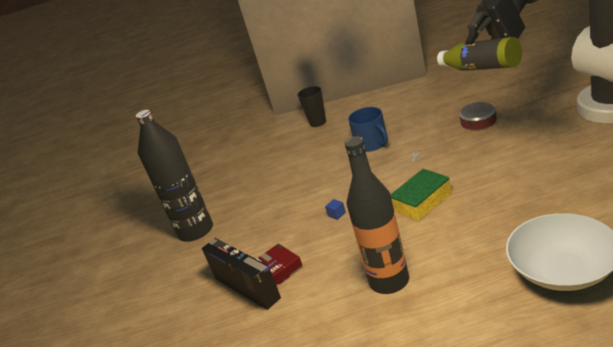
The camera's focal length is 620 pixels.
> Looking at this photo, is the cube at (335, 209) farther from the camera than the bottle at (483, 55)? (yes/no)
Yes
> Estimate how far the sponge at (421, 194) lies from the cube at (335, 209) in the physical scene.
Around 18cm
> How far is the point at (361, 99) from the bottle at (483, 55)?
Around 68cm
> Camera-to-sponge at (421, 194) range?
Around 127cm
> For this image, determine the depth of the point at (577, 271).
Around 104cm
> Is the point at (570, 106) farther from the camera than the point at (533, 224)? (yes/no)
Yes
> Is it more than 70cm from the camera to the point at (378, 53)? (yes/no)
Yes
